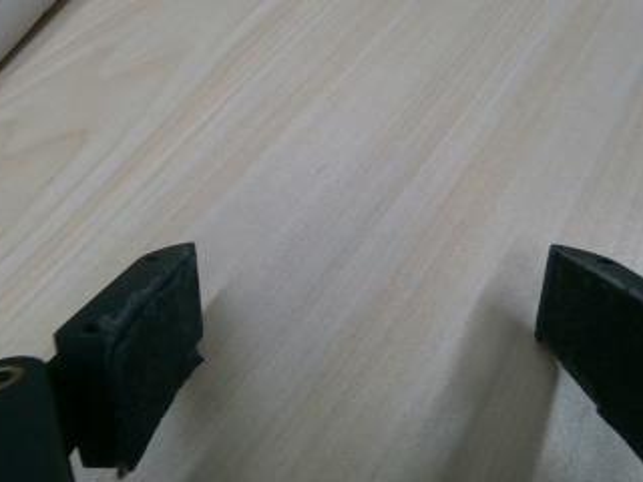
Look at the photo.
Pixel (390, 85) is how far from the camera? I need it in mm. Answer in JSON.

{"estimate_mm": 143}

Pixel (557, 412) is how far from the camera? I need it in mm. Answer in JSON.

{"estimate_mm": 98}

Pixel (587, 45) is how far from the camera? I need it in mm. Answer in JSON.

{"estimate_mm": 152}

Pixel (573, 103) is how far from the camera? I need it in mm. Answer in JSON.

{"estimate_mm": 139}

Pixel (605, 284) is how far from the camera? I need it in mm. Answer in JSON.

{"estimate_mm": 72}

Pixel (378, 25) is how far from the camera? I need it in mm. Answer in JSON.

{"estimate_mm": 156}

